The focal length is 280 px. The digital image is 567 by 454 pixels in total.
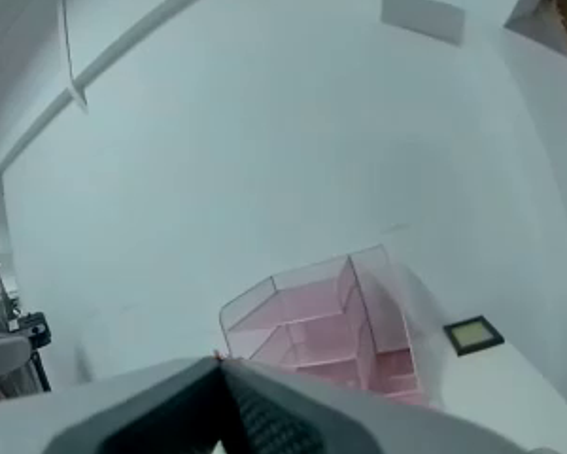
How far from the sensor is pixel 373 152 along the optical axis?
750 mm

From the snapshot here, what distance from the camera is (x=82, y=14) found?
98.1cm

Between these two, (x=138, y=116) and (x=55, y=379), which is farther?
(x=55, y=379)

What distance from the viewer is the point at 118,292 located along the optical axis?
1027 millimetres

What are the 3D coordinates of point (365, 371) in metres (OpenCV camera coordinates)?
(0.151, 0.253, 0.477)

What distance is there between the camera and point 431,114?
0.702 m

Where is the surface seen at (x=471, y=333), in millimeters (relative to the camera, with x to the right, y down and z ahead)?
(456, 251, 622)

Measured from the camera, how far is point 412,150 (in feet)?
2.365

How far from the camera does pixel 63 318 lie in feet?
3.810

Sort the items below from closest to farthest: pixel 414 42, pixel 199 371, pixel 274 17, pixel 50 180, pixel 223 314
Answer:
pixel 199 371
pixel 223 314
pixel 414 42
pixel 274 17
pixel 50 180

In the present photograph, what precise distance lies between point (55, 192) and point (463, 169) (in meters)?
1.646

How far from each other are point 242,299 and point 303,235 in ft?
0.941

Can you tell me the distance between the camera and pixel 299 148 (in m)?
0.804

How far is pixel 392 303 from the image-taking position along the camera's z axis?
0.734 metres

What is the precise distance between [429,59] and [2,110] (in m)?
2.300

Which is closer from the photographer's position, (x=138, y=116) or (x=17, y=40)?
(x=138, y=116)

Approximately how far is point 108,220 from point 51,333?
852mm

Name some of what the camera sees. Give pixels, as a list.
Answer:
- organizer [324, 316]
